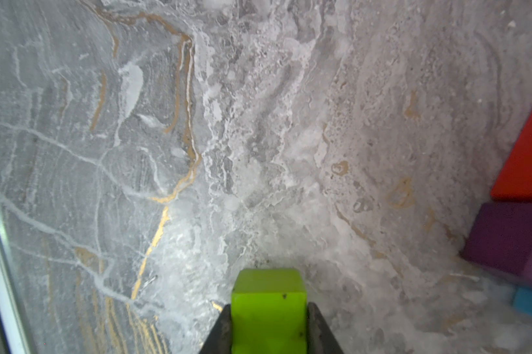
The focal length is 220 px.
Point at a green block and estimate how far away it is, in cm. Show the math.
Pixel: (269, 346)
Edges: (232, 329), (306, 329)
Apparent size = 306 − 232 = 74 px
Physical size ≈ 2.8 cm
Depth = focal length × physical size ÷ apparent size = 220 × 2.8 ÷ 74 = 8.3 cm
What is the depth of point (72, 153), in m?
0.116
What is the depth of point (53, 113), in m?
0.116
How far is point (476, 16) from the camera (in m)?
0.112
